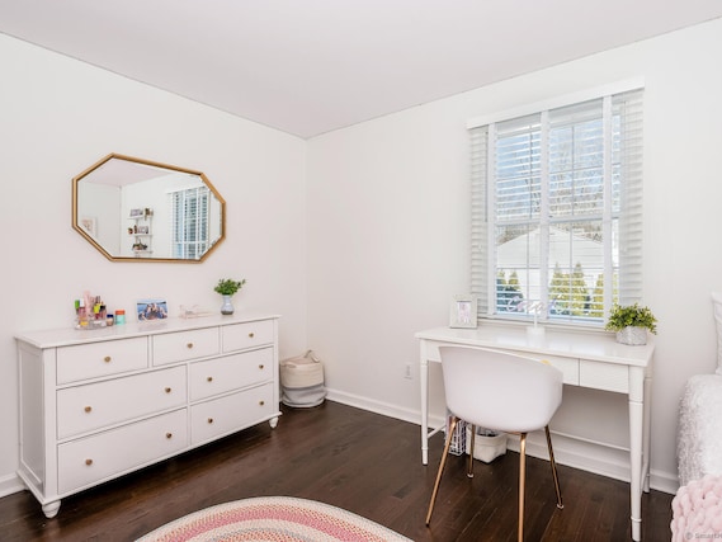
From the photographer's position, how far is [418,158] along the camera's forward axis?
3.19 meters

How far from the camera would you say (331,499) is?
2.11 metres

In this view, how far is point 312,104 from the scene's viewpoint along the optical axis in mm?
3169

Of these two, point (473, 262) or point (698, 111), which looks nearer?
point (698, 111)

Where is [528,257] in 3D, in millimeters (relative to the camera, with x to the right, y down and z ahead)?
(1108, -92, 2636)

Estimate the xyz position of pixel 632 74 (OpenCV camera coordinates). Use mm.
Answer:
(1552, -1122, 2265)

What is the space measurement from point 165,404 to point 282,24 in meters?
2.24

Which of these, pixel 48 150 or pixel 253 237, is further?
pixel 253 237

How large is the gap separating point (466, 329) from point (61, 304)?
2500 mm

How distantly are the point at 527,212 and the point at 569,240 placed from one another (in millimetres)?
319

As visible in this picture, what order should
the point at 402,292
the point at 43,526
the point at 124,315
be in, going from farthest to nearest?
the point at 402,292 → the point at 124,315 → the point at 43,526

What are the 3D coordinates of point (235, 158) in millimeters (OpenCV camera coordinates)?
(-1043, -941, 3390)

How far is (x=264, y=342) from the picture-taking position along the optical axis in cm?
302

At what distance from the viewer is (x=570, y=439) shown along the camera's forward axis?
2455 millimetres

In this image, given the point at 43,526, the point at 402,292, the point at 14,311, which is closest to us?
the point at 43,526

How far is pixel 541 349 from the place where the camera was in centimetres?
201

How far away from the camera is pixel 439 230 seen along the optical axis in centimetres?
307

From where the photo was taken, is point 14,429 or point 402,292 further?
point 402,292

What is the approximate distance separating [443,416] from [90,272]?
8.54 feet

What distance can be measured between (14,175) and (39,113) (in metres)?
0.40

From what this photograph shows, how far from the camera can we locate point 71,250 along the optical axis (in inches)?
98.6

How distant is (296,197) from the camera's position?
3.90 m

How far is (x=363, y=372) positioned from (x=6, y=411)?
7.71ft
